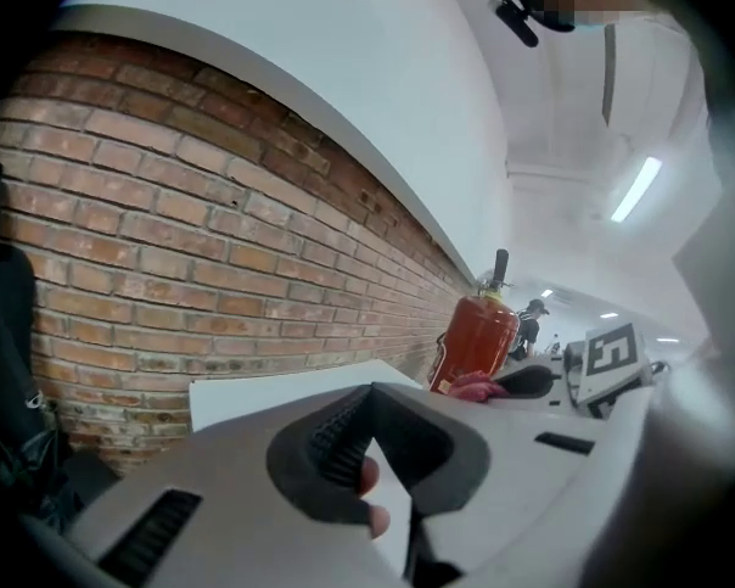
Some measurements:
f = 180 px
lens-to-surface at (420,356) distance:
1394 mm
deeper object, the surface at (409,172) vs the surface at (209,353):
the surface at (409,172)
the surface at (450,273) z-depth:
1354 mm
